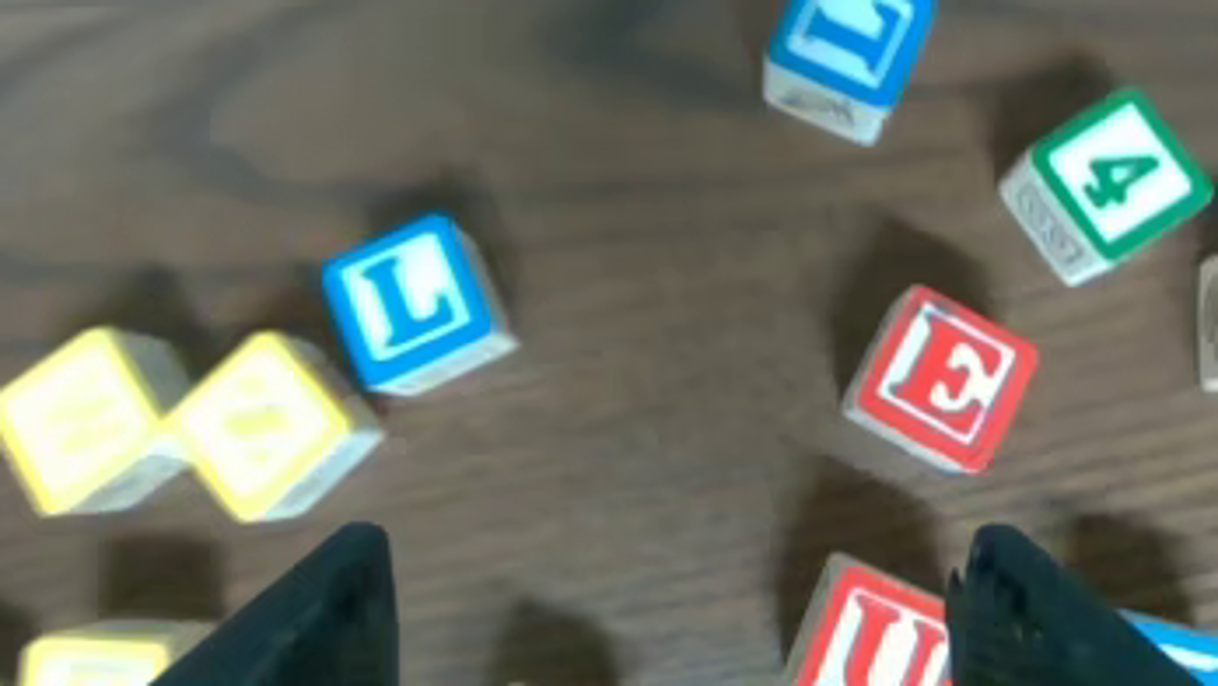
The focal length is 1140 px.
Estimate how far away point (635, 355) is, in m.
0.27
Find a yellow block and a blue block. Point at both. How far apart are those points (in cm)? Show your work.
Yellow block: at (78, 411), depth ≈ 24.5 cm
Blue block: at (404, 281), depth ≈ 24.8 cm
Gap across the image ≈ 7.5 cm
Depth gap = 24.8 − 24.5 = 0.3 cm
Distance = √(gap across the image² + depth gap²) = √(7.5² + 0.3²) = 7.5 cm
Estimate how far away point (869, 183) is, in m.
0.28
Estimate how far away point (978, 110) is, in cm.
28.2
